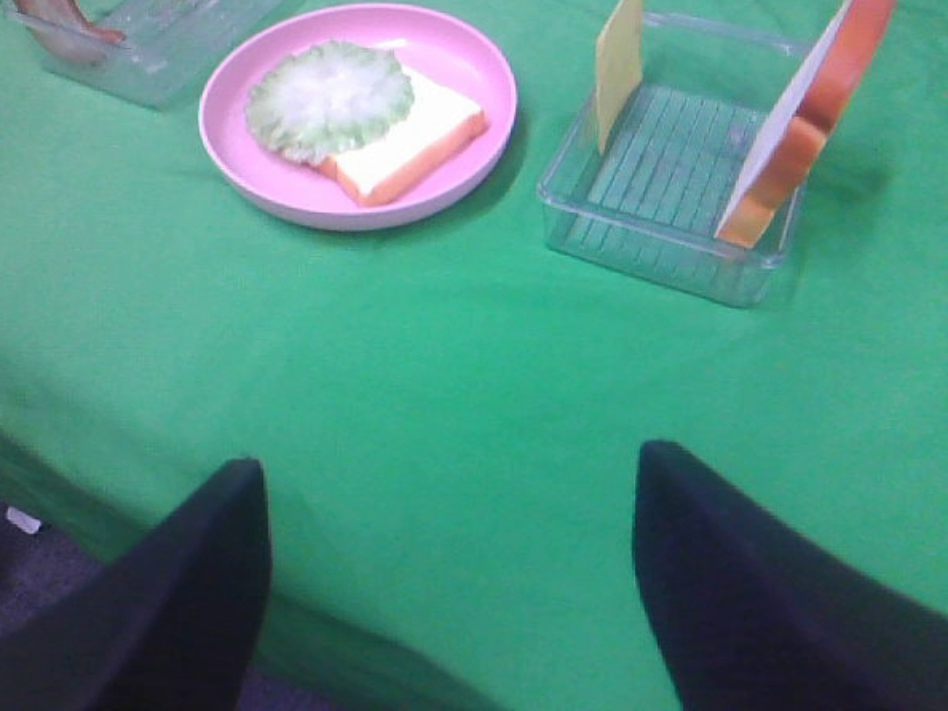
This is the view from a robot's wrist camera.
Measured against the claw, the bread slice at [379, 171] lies left.
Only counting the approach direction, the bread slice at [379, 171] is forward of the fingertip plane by 38 centimeters.
